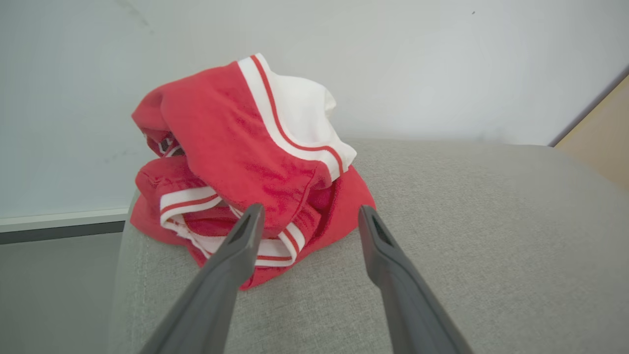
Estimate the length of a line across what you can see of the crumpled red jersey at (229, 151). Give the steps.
Actual size: about 13.8 cm
Edges: (198, 72), (278, 275)
Size in pixels = sqrt((278 - 198)^2 + (275 - 72)^2) = 218 px
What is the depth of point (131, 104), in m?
0.349
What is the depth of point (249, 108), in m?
0.136
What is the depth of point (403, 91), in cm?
48.0
